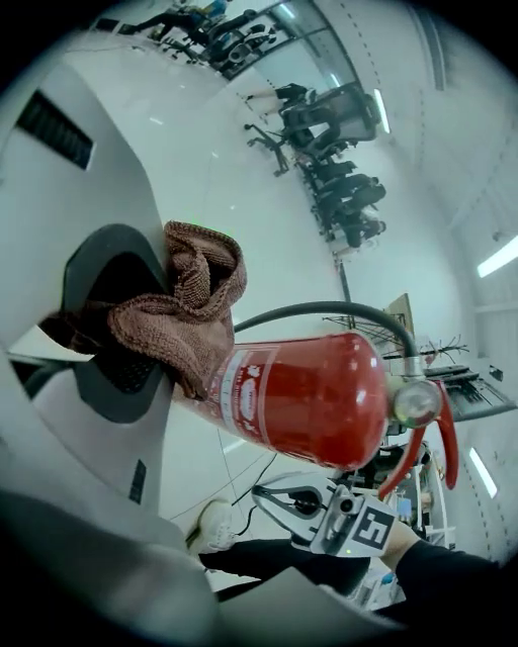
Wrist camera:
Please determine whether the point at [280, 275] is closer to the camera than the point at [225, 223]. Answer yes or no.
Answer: no
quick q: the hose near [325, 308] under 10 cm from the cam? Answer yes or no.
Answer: no
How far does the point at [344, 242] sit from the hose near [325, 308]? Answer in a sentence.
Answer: A straight line from the hose near [325, 308] to the point at [344, 242] would be 316 cm long.
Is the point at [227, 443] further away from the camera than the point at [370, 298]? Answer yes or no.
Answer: no
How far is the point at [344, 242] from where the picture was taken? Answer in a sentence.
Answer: The estimated depth of the point at [344, 242] from the camera is 255 cm.
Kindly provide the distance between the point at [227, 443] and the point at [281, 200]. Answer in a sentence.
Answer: The distance of the point at [227, 443] from the point at [281, 200] is about 163 cm.
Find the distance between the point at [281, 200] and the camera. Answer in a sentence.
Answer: The distance from the camera to the point at [281, 200] is 113 cm.
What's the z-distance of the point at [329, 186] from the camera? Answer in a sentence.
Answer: In this image, the depth of the point at [329, 186] is roughly 255 cm.
